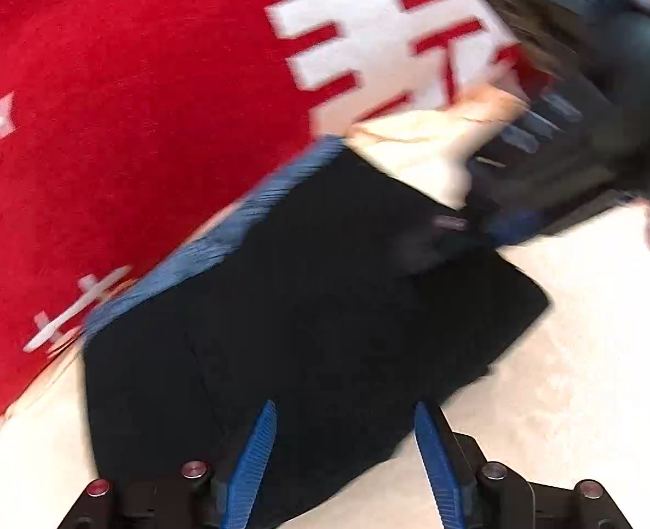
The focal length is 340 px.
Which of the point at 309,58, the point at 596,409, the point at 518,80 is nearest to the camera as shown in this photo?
the point at 596,409

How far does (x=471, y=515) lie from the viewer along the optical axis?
5.9 centimetres

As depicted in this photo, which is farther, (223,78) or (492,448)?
(223,78)

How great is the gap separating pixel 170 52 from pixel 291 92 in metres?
0.117

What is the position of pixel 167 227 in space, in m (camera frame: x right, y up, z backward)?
(-0.151, 0.040, -0.304)

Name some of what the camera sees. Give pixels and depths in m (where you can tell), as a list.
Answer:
- red fleecy garment (124, 135): 0.235 m
- pants (310, 326)

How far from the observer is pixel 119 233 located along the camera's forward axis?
0.911ft

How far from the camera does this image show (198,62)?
0.230 metres

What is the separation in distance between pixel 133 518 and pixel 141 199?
0.273m

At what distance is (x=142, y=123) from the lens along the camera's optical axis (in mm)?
238

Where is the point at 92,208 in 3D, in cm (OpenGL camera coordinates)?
(-20.7, 5.9, -25.2)

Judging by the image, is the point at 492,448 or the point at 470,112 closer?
the point at 492,448

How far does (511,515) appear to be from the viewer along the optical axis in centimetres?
5.2

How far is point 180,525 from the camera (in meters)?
0.054

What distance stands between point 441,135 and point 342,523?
347 millimetres

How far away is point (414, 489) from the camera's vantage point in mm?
174

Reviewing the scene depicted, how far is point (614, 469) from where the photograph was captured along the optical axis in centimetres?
13.2

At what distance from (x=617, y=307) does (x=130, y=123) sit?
1.348 feet
